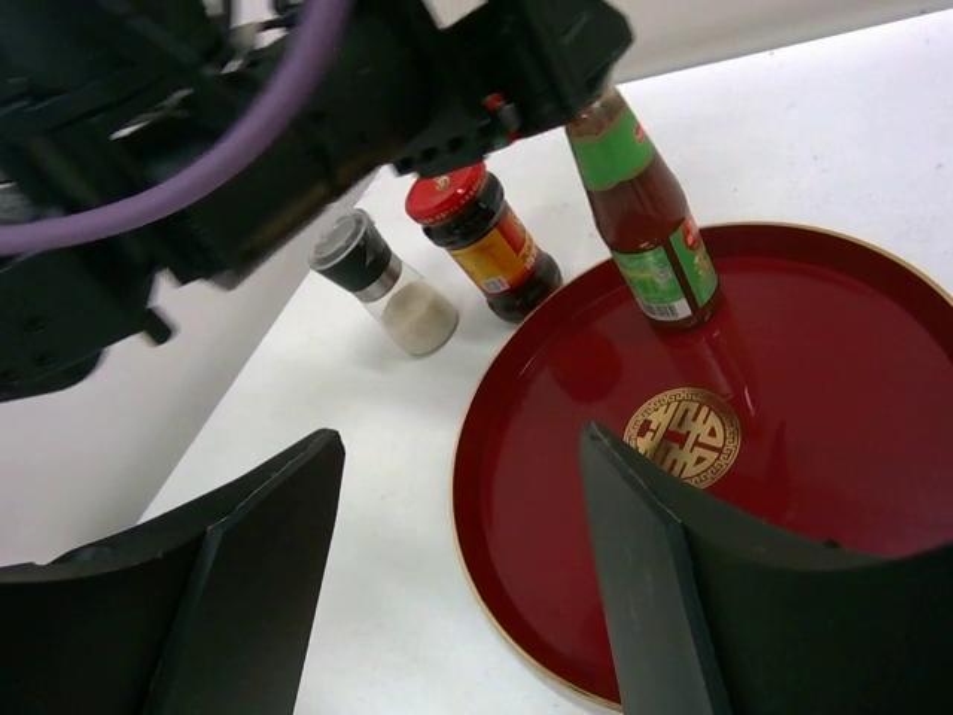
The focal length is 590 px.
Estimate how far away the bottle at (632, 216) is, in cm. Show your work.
Physical size ≈ 5.1 cm
Endpoints: (599, 233), (683, 191)
Size in pixels = √((683 − 599)² + (233 − 191)²) = 94 px
Distance from the camera = focal length × physical size / size in pixels = 590 × 5.1 / 94 = 32.0 cm
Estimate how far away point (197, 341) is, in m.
0.750
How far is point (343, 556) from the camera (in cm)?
45.4
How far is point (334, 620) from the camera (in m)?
0.425
